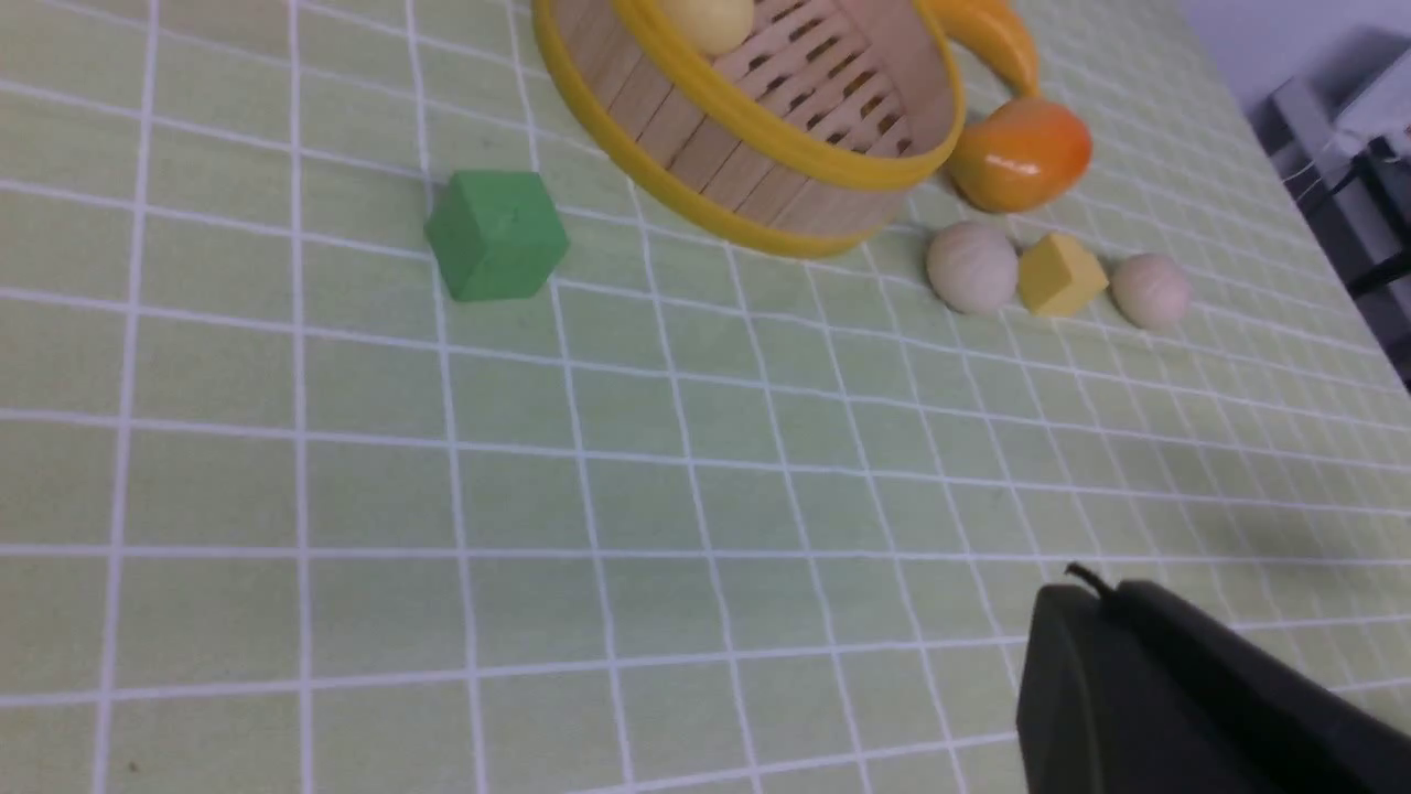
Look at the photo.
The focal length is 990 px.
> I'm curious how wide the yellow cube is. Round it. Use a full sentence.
The estimated width of the yellow cube is 0.05 m.
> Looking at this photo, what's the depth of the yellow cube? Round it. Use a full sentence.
The yellow cube sits 0.58 m from the camera.
